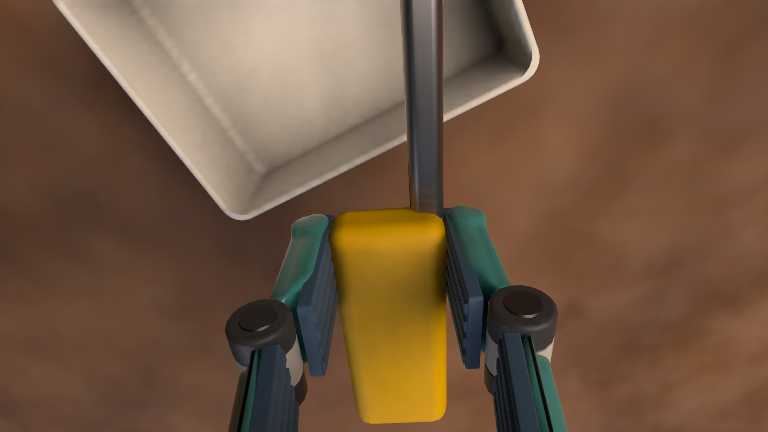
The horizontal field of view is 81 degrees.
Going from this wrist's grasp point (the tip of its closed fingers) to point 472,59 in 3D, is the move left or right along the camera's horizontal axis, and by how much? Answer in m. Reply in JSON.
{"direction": "right", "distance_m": 0.035}

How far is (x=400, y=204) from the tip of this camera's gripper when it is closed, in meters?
0.095

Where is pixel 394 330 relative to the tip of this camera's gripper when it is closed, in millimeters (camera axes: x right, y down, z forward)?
(1, 21, 9)

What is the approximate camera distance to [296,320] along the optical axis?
11.4 cm

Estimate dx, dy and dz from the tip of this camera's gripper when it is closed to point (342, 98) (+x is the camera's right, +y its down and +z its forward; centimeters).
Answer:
(-2.0, -6.8, 6.2)

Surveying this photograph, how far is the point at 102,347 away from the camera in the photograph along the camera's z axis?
0.903ft

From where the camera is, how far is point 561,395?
0.302m

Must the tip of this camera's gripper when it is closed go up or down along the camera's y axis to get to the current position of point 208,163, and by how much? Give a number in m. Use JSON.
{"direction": "up", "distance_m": 0.037}

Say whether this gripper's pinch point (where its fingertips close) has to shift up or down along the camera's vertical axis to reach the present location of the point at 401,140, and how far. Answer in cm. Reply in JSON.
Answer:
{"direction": "up", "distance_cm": 4.3}

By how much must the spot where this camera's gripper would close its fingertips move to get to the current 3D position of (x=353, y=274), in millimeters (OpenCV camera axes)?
(-11, 1, -3)

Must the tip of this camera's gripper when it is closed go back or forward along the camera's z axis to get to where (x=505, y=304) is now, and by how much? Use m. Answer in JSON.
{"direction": "back", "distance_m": 0.036}

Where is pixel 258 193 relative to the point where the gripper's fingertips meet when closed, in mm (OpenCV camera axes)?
(-55, -26, 56)

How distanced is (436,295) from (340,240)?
34 millimetres

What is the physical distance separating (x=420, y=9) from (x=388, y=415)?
5.41 inches

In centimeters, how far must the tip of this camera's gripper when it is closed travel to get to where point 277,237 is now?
11.7

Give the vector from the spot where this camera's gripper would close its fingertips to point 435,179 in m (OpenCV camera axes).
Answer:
(0.013, -0.026, -0.008)

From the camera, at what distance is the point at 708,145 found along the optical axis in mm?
213

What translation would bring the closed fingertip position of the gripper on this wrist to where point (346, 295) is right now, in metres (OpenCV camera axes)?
(-0.013, 0.008, 0.002)

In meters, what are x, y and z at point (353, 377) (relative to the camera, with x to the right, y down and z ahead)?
(-0.011, 0.057, 0.159)

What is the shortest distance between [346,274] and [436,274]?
0.087ft
